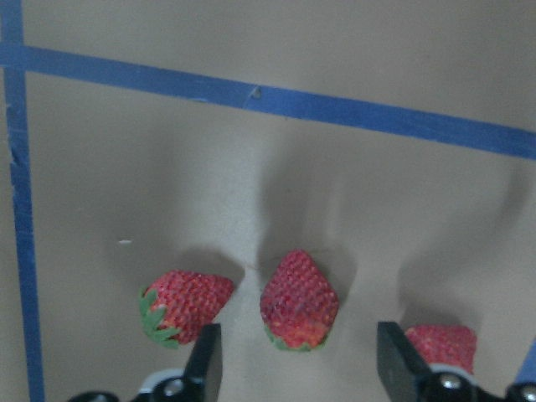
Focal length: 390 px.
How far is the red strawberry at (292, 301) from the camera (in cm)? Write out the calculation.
Actual span ~ 3.3 cm
Edges: (273, 274), (322, 343)
Span in the image = sqrt((322 - 273)**2 + (343 - 274)**2) = 85 px
Distance = focal length * actual span / span in the image = 390 * 3.3 / 85 = 15.1 cm
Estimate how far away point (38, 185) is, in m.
0.173
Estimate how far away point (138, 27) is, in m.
0.144
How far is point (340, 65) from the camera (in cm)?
13.8
